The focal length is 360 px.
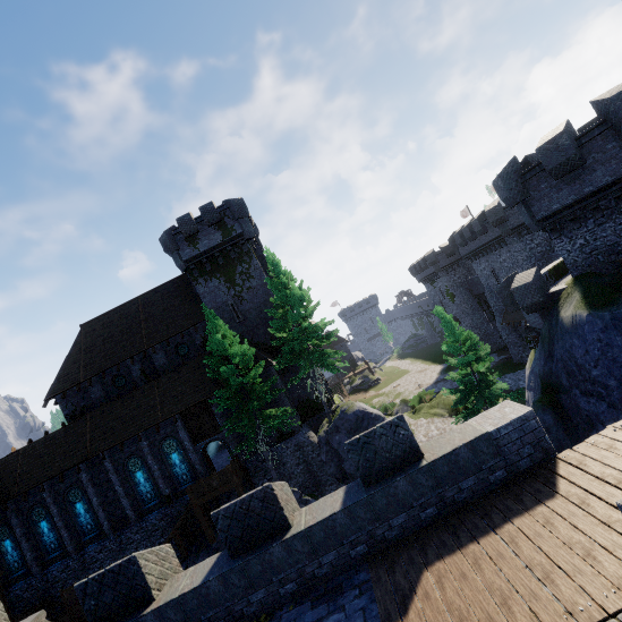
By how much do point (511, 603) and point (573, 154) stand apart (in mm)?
18388

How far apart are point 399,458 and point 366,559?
1.94m

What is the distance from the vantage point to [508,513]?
6.16 metres

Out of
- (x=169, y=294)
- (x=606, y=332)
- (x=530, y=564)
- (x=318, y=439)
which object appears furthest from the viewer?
(x=169, y=294)

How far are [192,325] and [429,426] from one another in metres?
22.3

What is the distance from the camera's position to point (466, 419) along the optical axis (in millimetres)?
25754

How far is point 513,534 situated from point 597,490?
4.92ft

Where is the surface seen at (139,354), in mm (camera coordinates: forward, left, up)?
(31584, 14811, -3702)

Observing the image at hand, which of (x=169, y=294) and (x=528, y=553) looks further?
(x=169, y=294)

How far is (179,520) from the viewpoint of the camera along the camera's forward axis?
2500 cm

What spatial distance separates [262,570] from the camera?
22.7 ft

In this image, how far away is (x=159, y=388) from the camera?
2941cm

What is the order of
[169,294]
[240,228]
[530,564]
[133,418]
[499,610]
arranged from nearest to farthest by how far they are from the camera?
[499,610] → [530,564] → [133,418] → [240,228] → [169,294]

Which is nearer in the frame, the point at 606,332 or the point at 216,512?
the point at 216,512

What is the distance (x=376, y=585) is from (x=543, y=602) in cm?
263

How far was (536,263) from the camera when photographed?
34838 mm

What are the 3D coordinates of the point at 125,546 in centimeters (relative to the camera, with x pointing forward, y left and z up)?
(2695, 1368, -1732)

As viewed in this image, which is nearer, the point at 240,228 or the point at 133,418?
the point at 133,418

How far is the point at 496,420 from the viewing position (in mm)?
7325

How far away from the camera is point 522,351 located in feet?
137

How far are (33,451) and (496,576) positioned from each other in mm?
35347

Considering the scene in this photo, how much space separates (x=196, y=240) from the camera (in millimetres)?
31606

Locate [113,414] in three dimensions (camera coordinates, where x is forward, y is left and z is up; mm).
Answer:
(29167, 15730, -8200)
